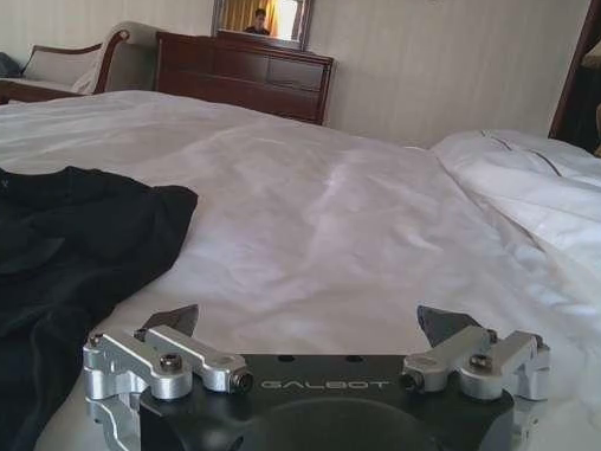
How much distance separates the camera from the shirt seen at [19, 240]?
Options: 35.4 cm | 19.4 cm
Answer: 35.4 cm
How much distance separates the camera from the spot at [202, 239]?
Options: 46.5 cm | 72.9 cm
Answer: 46.5 cm
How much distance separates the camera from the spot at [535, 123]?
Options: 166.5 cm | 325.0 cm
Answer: 325.0 cm
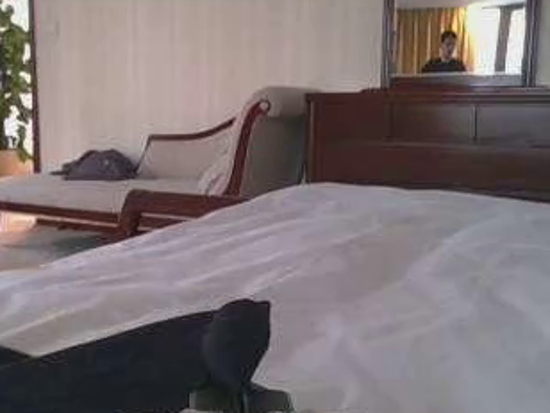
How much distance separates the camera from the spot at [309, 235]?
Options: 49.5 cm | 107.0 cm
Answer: 107.0 cm
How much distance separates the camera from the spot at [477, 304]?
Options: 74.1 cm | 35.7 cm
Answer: 74.1 cm
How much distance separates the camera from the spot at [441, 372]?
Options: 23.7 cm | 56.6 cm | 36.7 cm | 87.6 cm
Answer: 56.6 cm
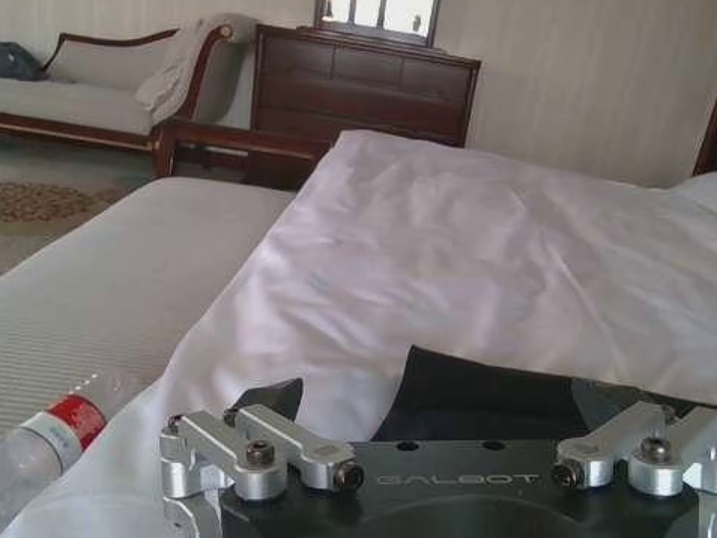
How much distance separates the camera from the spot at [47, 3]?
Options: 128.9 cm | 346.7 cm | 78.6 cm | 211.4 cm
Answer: 346.7 cm
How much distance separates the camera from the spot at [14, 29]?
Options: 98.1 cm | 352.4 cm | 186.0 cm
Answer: 352.4 cm
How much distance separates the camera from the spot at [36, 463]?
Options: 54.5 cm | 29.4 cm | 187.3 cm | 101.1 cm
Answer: 54.5 cm
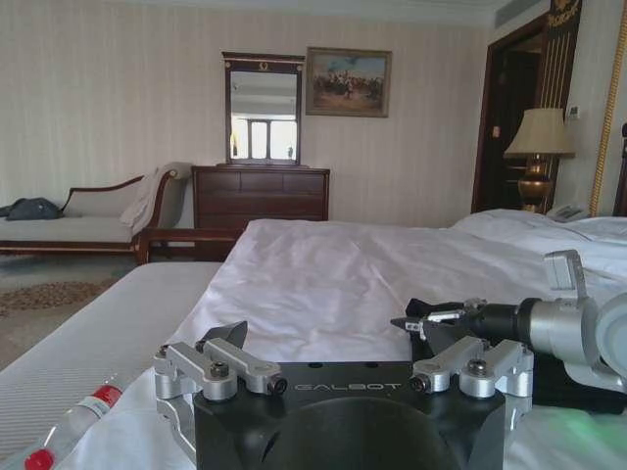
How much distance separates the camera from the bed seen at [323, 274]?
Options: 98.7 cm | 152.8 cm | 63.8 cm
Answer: 98.7 cm
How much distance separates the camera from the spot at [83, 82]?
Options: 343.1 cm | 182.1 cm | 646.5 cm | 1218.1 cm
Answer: 343.1 cm
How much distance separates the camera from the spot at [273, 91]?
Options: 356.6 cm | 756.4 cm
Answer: 356.6 cm
